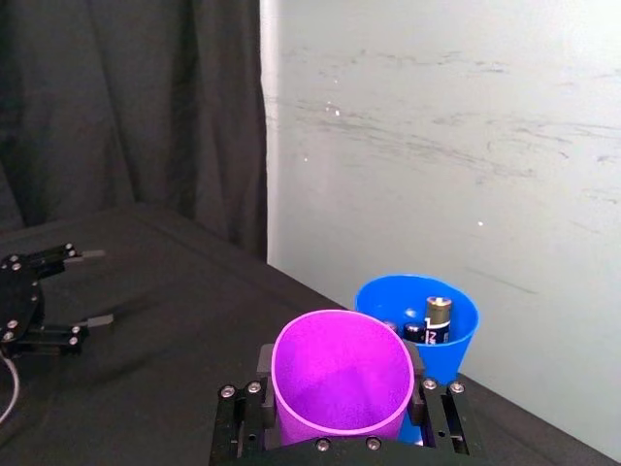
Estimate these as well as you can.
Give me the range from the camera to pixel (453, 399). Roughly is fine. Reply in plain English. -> Roughly 13 cm.
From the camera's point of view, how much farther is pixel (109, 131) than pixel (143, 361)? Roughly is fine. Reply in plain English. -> Something like 32 cm.
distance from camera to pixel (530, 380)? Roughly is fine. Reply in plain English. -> Somewhere near 66 cm.
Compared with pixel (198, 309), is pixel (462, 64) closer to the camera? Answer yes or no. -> no
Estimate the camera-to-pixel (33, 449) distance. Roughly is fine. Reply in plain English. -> 31 cm, roughly.
